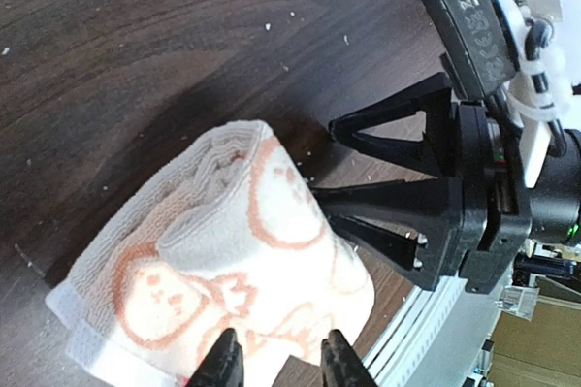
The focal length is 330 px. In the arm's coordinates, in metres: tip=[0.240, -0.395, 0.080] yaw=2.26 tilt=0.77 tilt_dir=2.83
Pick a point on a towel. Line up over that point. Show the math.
Towel: at (224, 242)
Where the gripper would land: (217, 299)
Gap right in the image ~ 0.000 m
Gap up in the image ~ 0.026 m
Image right, in the arm's axes = (cos(yaw), sin(yaw)) = (cos(2.26), sin(2.26)) = (-0.636, 0.772)
Image up, in the arm's axes = (-sin(yaw), cos(yaw)) = (-0.772, -0.636)
Move = gap right * image right + gap up * image up = 0.000 * (-0.636, 0.772) + 0.026 * (-0.772, -0.636) = (-0.020, -0.017) m
New position = tip + move = (0.240, -0.395) + (-0.020, -0.017) = (0.220, -0.412) m
Length of the move = sqrt((-0.020)**2 + (-0.017)**2) = 0.026 m
Lined up before the move (within 0.02 m)? 0.026 >= 0.02, so no
